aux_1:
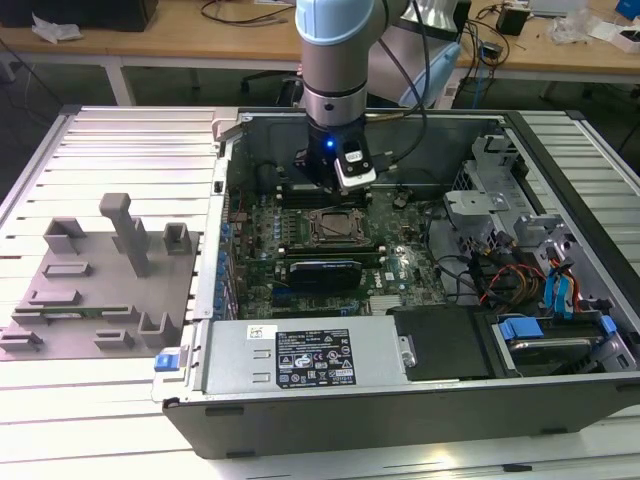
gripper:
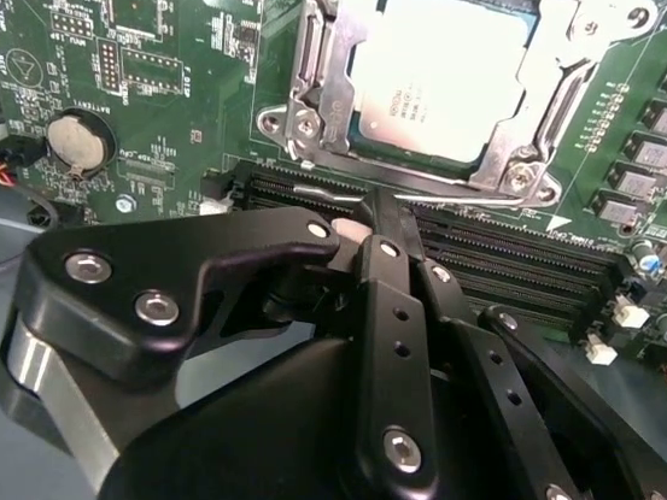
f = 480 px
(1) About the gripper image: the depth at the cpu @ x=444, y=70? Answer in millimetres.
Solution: Around 134 millimeters
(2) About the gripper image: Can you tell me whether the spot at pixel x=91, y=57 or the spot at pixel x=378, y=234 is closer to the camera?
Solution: The spot at pixel x=378, y=234
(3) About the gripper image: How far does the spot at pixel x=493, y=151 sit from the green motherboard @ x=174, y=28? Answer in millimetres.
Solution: Around 106 millimeters
